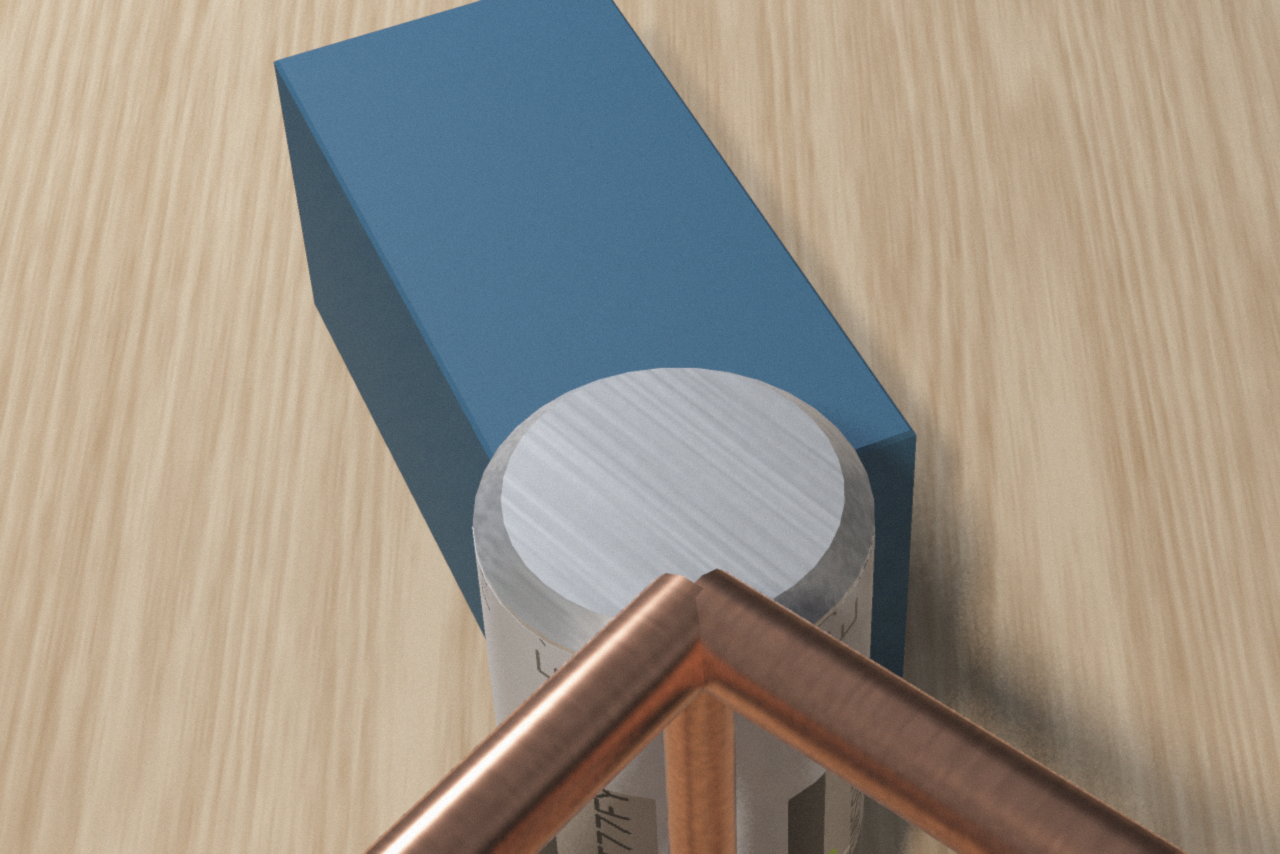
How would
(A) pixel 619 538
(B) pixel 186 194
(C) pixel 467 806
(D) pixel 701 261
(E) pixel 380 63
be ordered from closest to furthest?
(C) pixel 467 806, (A) pixel 619 538, (D) pixel 701 261, (E) pixel 380 63, (B) pixel 186 194

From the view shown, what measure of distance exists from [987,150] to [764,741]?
0.273 m

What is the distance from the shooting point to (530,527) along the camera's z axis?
0.357m

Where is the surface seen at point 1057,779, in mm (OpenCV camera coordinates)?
(40, 34, 267)

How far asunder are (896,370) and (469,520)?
111 mm

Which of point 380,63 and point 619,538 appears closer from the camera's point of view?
point 619,538

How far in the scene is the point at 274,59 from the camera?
0.636 metres

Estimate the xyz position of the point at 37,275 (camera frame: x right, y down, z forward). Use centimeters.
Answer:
(-12.9, -3.2, 58.9)

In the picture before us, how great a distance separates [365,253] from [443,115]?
0.033 m

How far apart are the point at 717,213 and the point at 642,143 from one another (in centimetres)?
2.4

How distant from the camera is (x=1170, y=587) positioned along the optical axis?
1.703ft

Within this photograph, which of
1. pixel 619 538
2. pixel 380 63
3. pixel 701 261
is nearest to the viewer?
pixel 619 538

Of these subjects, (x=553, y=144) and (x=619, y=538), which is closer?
(x=619, y=538)

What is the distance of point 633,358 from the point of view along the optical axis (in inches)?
18.56

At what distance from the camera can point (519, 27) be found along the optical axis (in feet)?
1.753

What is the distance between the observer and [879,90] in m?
0.621

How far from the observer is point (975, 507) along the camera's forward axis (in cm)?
53.4

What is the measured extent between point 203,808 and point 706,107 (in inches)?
8.29

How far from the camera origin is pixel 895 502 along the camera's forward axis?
1.537 ft

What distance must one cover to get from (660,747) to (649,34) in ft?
1.017

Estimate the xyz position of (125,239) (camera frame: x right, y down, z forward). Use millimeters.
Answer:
(-111, -41, 595)

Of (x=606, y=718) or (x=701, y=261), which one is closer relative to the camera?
(x=606, y=718)

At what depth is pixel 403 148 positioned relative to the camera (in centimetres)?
51.1
